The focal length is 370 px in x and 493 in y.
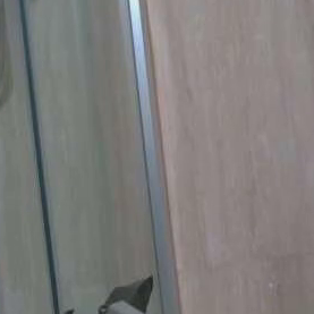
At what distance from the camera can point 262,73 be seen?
0.655 meters

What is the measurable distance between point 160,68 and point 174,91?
4.2 centimetres

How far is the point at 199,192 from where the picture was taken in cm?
68.4

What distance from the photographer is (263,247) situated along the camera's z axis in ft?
2.101

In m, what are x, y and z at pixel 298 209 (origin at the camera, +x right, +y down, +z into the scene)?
(0.256, 0.071, 0.622)

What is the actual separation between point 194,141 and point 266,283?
24.0 centimetres

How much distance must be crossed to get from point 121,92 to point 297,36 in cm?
33.0

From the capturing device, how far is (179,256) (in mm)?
689

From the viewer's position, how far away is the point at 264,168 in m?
0.646

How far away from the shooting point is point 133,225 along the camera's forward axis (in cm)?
66.9

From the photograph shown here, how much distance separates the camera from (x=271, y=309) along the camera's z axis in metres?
0.629

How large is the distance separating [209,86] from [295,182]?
21.1 centimetres

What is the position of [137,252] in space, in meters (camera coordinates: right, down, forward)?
(-0.031, 0.128, 0.664)

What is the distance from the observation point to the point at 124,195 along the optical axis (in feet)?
2.211

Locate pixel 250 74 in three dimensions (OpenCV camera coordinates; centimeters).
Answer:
(17.4, -11.6, 66.3)

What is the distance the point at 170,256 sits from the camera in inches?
25.76
